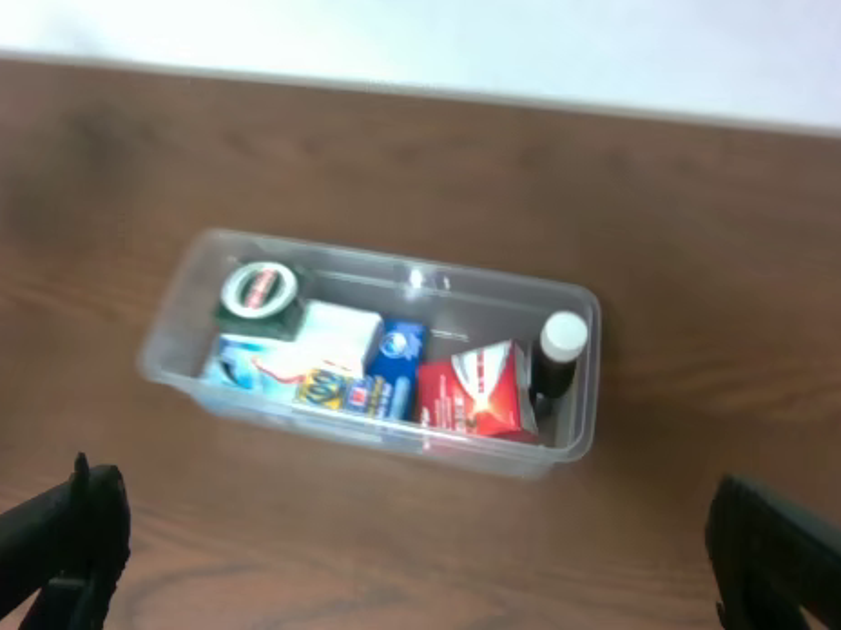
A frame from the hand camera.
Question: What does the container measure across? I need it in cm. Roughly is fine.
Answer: Around 15 centimeters, I'd say.

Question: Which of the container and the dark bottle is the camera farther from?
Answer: It's the container.

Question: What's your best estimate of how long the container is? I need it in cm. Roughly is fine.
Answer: About 33 centimeters, I think.

